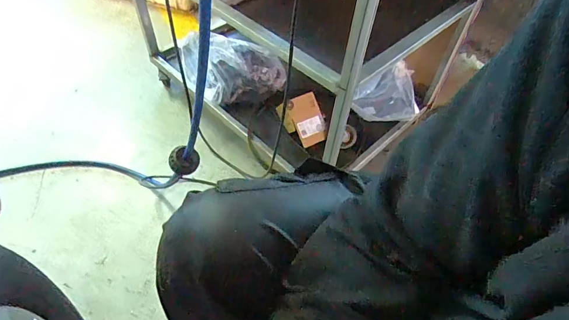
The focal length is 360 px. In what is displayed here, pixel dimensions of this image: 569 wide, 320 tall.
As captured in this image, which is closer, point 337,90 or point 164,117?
point 337,90

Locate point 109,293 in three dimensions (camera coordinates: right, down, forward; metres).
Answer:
(-0.414, 0.316, 0.870)

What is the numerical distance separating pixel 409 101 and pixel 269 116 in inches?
17.86

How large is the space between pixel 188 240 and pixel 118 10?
5.430 feet

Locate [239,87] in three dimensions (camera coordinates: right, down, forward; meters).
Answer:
(-0.133, -0.218, 1.095)

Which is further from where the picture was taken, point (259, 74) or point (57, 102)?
point (57, 102)

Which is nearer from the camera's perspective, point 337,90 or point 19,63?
point 337,90

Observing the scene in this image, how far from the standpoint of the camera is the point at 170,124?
1248 millimetres

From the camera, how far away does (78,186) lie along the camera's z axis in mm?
1057

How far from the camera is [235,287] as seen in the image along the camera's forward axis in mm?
372

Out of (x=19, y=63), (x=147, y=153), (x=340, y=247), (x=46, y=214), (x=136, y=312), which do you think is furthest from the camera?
(x=19, y=63)

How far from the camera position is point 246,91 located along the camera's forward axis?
110.8 centimetres

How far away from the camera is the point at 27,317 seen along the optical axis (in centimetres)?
42.1

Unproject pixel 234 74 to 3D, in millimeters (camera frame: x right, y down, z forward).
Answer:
(-144, -248, 1059)

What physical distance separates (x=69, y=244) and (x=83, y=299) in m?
0.165

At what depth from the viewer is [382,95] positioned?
3.721 feet

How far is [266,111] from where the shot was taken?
1.163 meters

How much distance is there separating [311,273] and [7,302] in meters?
0.319

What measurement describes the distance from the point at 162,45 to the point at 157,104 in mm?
199

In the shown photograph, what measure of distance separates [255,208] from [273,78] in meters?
0.799

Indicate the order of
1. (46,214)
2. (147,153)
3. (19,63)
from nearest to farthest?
(46,214)
(147,153)
(19,63)

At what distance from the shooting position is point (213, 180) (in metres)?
1.073

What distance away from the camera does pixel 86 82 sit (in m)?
1.266
